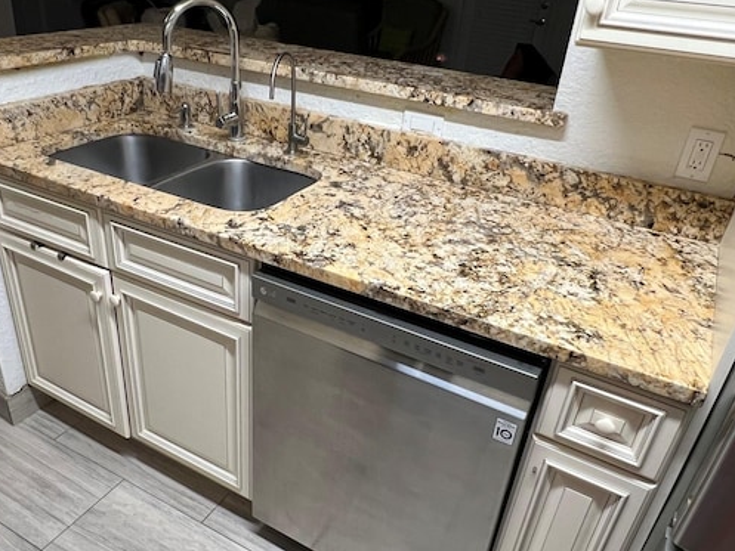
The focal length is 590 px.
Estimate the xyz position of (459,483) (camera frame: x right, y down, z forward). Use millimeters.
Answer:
(176, 404, 1146)

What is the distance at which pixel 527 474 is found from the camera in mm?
1115

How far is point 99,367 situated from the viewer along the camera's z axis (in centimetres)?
162

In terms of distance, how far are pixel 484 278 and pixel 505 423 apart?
0.87 feet

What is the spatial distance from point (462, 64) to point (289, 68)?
328cm

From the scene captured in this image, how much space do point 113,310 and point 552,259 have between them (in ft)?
3.54

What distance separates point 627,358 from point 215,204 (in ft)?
3.85

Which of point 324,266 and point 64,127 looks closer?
point 324,266

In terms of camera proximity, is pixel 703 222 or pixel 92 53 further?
pixel 92 53

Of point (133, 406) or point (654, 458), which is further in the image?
point (133, 406)

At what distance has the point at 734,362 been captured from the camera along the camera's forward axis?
85 cm

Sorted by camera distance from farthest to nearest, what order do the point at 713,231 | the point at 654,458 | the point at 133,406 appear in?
the point at 133,406
the point at 713,231
the point at 654,458

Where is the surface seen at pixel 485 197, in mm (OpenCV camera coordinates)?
(293, -195, 1501)

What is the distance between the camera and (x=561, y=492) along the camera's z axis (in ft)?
3.61

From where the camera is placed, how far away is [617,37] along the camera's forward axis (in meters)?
1.08

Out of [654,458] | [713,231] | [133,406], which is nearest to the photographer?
[654,458]

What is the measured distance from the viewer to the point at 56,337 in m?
1.68

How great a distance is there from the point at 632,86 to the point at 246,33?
3.24 m

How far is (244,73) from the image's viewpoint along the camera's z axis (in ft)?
5.69

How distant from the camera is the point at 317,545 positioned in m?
1.44

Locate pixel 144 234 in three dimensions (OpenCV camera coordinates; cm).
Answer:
(-51, -9, 133)

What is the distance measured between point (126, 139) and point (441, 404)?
49.8 inches

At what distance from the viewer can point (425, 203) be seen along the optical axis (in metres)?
1.44
